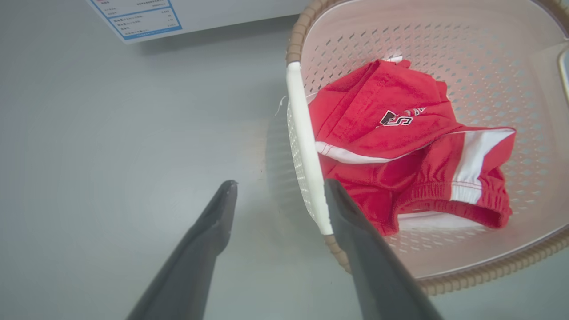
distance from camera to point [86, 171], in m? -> The depth is 0.283 metres.
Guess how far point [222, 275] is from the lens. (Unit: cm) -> Estimated at 27.5 centimetres.
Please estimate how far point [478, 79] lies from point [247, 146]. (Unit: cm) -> Looks like 33.2 centimetres.
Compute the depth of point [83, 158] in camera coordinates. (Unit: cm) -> Maybe 28.4 centimetres.
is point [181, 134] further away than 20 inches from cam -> Nope.
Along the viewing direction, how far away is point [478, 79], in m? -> Depth: 0.292 metres.
